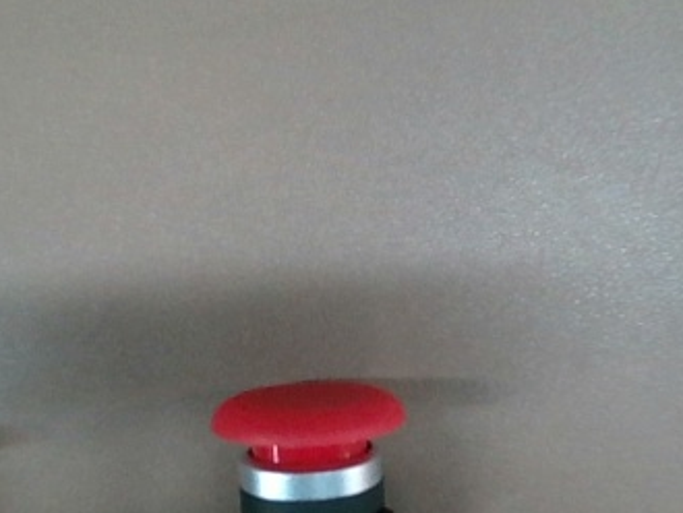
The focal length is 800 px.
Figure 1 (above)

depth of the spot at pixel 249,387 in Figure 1 Around 7.2 inches.
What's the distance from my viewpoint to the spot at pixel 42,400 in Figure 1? Around 7.3 inches.
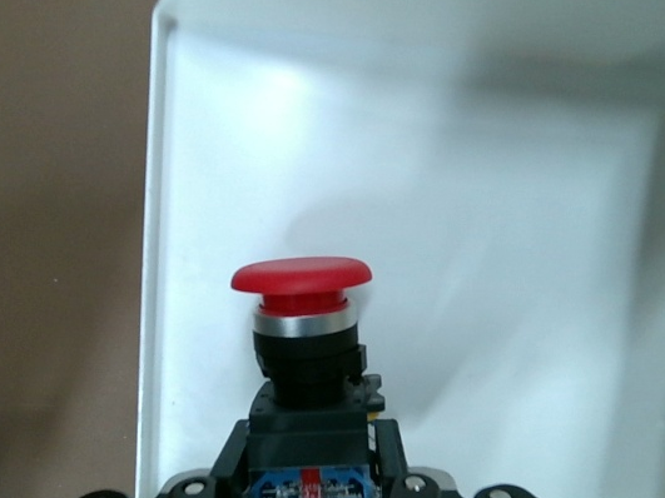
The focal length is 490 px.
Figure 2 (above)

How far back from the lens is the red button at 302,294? Around 5.3 inches.
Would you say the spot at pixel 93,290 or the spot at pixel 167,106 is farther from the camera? The spot at pixel 93,290.
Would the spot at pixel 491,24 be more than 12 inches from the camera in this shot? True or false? False.
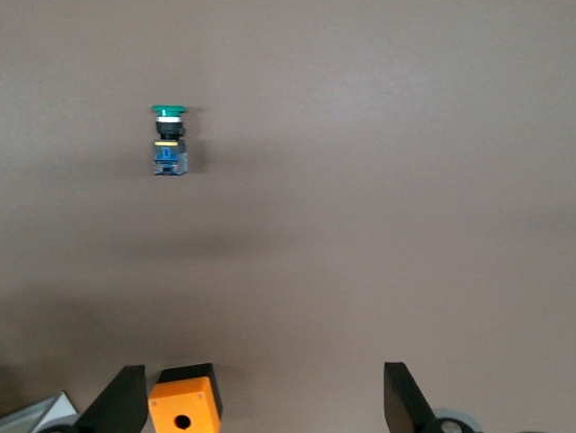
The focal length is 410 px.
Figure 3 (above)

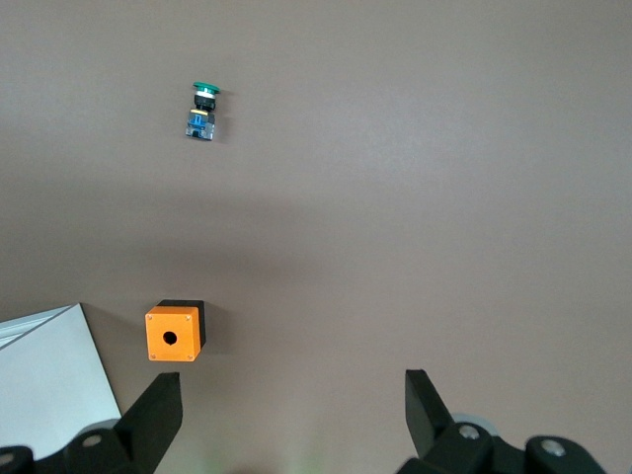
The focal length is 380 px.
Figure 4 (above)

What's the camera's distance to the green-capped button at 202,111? Around 21.7 inches.
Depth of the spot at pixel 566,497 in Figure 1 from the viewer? Around 6.8 inches.
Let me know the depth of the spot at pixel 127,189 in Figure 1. Around 7.3 inches.
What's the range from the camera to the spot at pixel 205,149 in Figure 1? Around 7.3 inches.
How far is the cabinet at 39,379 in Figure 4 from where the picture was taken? Around 20.4 inches.
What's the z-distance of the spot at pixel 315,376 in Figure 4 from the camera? Around 26.2 inches.
